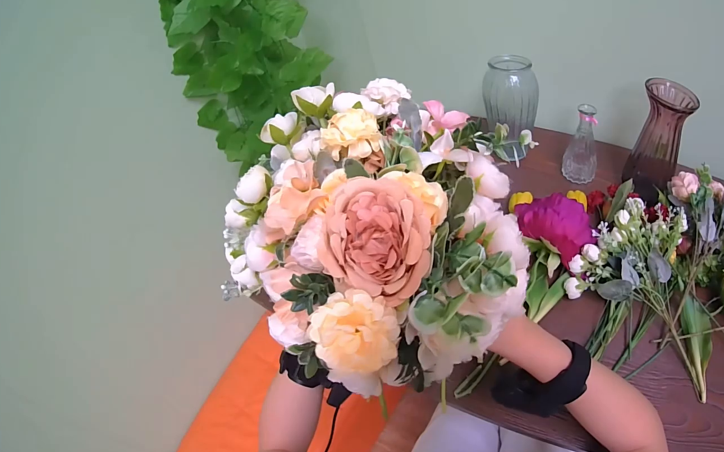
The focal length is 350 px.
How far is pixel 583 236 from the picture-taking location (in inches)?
15.70

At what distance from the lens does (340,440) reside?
0.788 meters

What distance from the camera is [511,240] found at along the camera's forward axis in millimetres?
173

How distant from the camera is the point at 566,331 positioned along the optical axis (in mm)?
377

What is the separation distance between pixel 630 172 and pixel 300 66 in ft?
2.285

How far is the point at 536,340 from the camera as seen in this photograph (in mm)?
235

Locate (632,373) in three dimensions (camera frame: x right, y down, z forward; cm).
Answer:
(33.6, 19.1, 30.7)

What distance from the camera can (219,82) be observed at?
22.86 inches

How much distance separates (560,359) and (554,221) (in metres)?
0.241

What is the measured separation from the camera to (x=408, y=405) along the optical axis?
1.039 meters

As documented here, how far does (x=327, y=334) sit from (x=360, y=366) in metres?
0.022

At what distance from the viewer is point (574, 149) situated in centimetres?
51.1

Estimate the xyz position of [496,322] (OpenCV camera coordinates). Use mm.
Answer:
(86, 63, 206)

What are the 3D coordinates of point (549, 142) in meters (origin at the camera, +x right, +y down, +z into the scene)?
(0.389, -0.180, 0.636)

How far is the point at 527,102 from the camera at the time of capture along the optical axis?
1.668 ft
